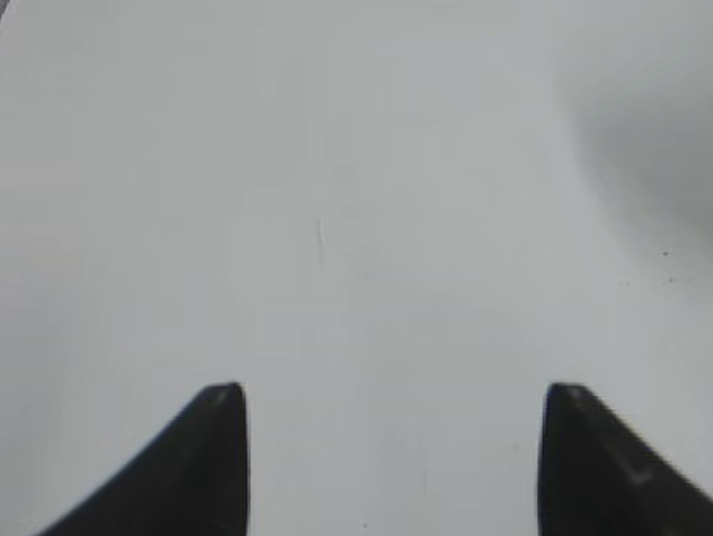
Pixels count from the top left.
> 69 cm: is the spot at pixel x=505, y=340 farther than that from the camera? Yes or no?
No
